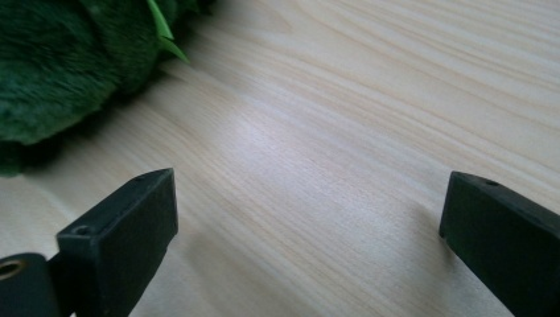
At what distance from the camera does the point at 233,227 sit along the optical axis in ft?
0.347

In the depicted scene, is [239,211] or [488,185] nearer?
[488,185]

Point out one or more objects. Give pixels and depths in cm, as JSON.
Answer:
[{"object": "fluff", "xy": [60, 73], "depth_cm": 10.2}]

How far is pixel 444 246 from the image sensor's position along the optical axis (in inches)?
3.89

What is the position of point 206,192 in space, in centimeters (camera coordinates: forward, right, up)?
(11.3, -2.9, -1.3)

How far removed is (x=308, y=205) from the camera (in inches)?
4.26

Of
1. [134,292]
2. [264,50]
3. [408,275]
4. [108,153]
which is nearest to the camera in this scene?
[134,292]

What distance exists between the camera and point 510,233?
6.3 centimetres

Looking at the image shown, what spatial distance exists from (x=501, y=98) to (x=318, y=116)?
3.16 inches

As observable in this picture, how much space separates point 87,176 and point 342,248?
0.106 m

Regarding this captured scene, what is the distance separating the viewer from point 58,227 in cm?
10.9

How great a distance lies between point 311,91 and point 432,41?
0.068 metres

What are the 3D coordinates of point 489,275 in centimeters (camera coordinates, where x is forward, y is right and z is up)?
(6.9, 5.1, -2.8)

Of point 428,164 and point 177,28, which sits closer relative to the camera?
point 428,164

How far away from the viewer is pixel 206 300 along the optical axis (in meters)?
0.095

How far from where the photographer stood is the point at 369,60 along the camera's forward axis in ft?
0.456

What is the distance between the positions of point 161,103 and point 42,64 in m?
0.045

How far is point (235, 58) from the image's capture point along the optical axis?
0.144 metres
